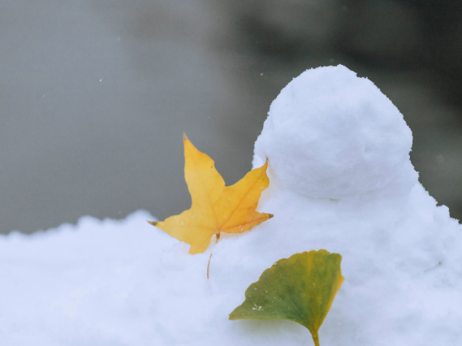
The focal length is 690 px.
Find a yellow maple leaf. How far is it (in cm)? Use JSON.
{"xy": [214, 201], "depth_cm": 44.7}
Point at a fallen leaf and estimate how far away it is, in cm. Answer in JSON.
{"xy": [295, 292], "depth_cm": 39.8}
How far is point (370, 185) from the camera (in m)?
0.443
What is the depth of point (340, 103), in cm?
42.8
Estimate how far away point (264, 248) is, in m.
0.436
